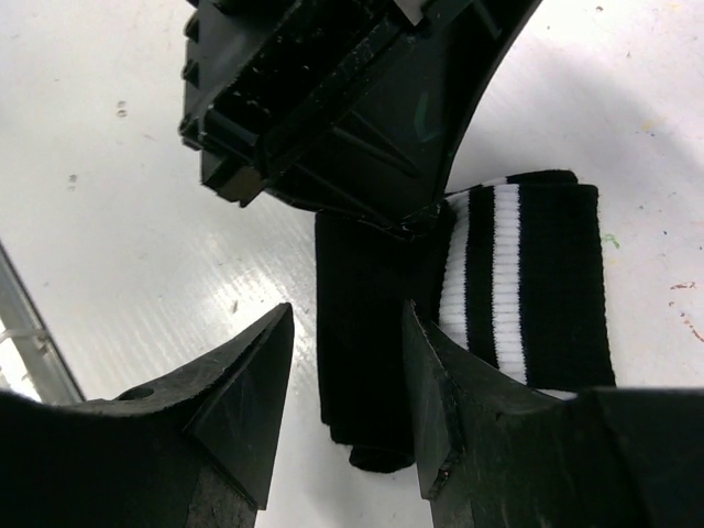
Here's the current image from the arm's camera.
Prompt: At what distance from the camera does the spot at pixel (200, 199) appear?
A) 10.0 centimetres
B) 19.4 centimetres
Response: B)

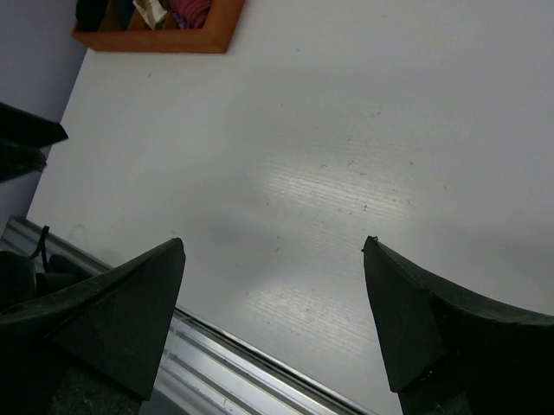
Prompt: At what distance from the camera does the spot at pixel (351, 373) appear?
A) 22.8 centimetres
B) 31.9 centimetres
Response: B)

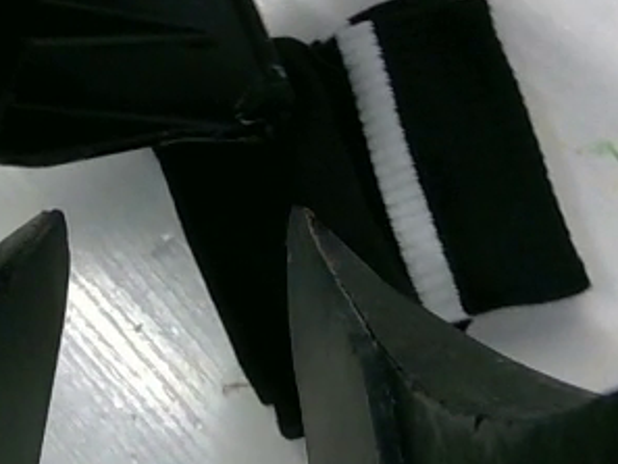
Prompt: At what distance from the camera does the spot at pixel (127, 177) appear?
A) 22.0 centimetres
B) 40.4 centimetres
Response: A)

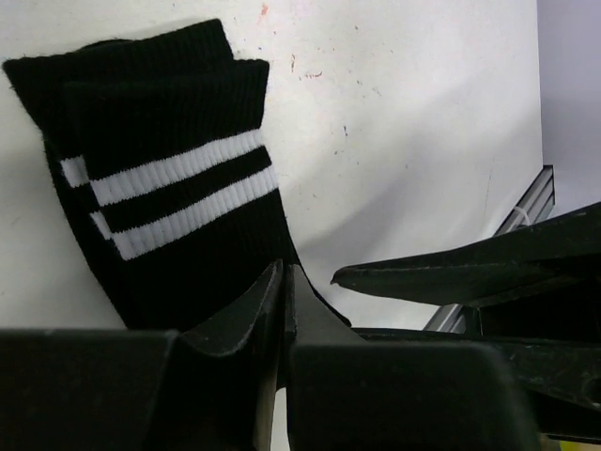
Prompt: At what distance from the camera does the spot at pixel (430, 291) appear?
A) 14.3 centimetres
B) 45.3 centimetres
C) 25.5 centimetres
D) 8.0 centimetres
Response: A)

